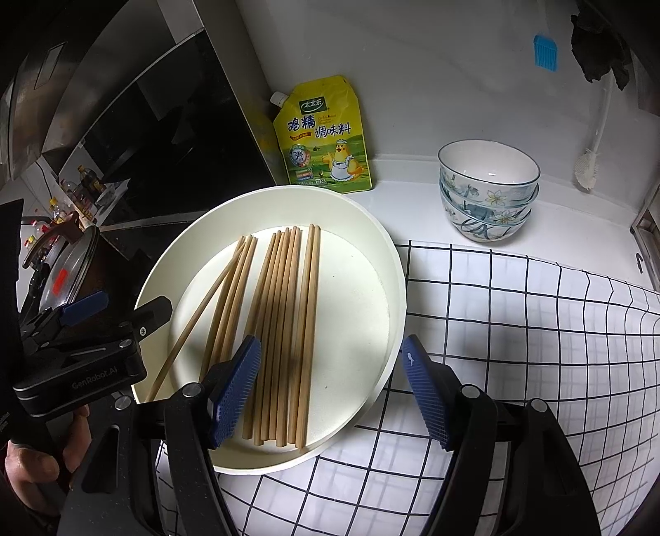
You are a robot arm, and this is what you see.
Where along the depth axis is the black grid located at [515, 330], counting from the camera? Maybe 8.2 inches.
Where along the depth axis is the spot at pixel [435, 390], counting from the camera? Maybe 3.0 inches.
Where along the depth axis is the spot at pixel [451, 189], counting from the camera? Maybe 9.0 inches.
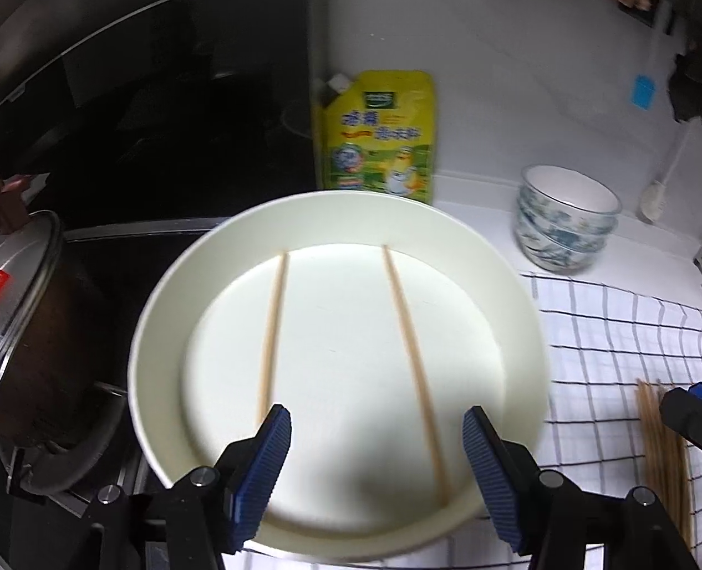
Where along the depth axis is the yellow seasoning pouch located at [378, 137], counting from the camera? Maybe 14.5 inches.
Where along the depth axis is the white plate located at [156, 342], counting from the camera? Maybe 8.8 inches.
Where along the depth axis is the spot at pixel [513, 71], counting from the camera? Maybe 11.8 inches.
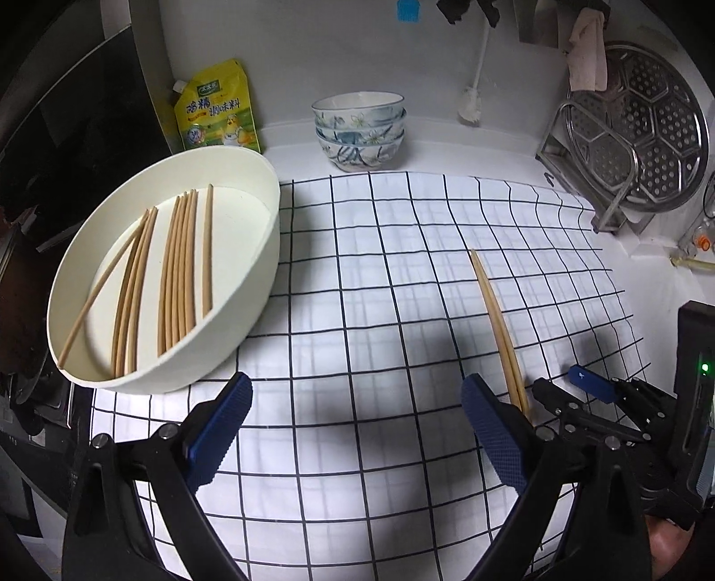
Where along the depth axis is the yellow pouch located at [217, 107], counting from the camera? Maybe 11.9 inches.
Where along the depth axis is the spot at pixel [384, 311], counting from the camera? Maybe 9.5 inches.
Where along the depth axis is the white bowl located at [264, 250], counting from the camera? Maybe 7.0 inches.
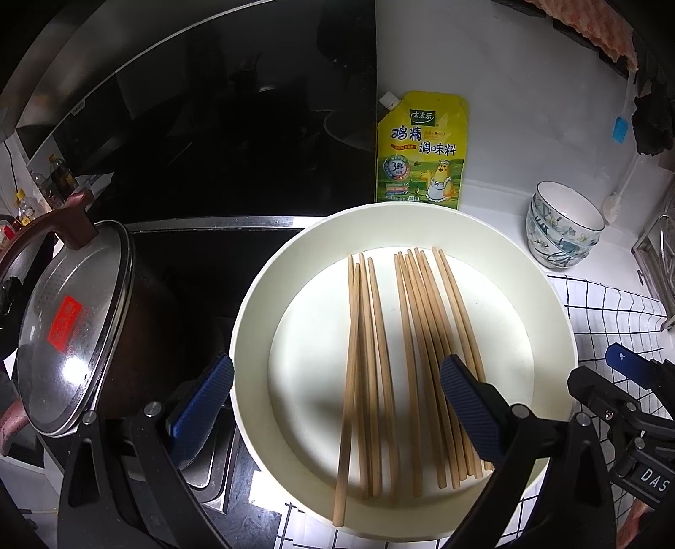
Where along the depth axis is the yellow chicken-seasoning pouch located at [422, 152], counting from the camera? Maybe 11.7 inches.
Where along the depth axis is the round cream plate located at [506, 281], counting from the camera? Maybe 9.3 inches.
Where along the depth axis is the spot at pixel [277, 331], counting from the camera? Maybe 9.3 inches.
